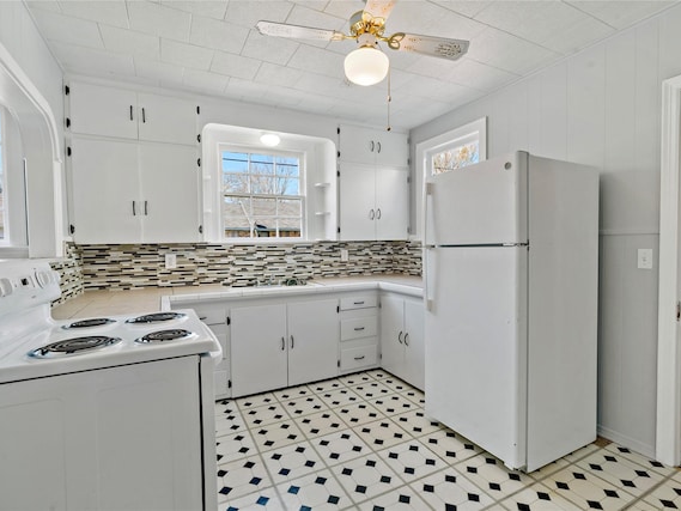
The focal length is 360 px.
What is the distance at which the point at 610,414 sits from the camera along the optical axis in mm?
2132

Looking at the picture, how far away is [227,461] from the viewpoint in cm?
200

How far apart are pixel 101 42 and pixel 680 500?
3.82m

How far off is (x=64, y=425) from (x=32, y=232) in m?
1.59

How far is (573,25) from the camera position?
6.47 feet

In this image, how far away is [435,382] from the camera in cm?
233

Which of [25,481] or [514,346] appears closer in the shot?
[25,481]

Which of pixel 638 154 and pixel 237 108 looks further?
pixel 237 108

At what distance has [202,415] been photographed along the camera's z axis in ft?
4.18

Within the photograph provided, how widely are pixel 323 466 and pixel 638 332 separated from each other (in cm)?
192

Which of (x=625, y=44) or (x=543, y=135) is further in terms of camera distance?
(x=543, y=135)

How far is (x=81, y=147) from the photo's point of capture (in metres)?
2.53

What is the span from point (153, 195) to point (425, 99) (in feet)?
7.62

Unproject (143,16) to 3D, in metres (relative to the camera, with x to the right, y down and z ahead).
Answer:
(-1.03, -1.25, 1.88)

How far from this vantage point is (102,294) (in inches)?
103

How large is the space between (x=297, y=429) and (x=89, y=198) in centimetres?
216

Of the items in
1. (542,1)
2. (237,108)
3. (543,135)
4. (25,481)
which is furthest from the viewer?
(237,108)

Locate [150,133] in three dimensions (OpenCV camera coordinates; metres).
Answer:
(-1.44, -0.92, 2.73)

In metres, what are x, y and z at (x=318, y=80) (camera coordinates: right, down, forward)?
(-0.16, -1.29, 2.64)

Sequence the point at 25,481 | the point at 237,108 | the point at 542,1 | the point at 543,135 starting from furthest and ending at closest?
the point at 237,108
the point at 543,135
the point at 542,1
the point at 25,481

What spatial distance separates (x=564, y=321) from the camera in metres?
1.94

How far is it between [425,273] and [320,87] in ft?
5.36

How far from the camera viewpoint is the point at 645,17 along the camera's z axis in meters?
1.89
